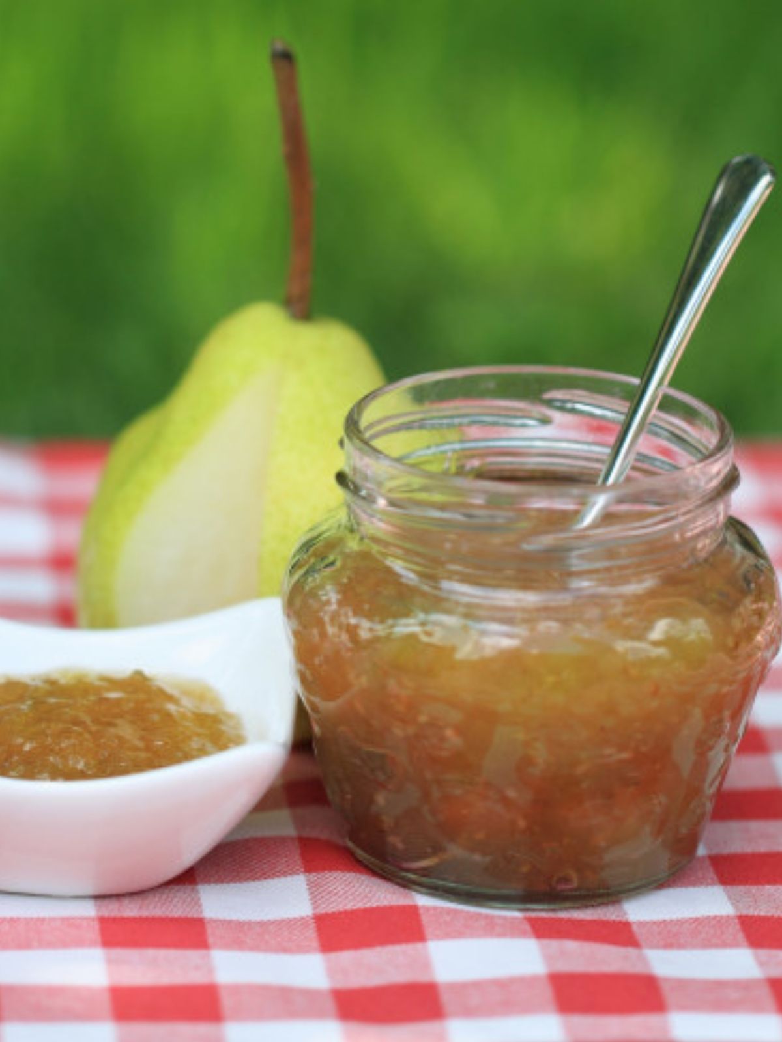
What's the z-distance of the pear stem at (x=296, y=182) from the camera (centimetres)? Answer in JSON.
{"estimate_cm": 52.7}
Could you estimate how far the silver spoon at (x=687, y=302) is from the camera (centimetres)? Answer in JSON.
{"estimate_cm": 46.0}
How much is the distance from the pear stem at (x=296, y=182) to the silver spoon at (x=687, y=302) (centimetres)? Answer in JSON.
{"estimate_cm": 9.6}
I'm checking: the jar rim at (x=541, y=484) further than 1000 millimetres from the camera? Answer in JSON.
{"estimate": false}
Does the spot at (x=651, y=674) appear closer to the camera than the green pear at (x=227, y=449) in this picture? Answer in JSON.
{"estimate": true}
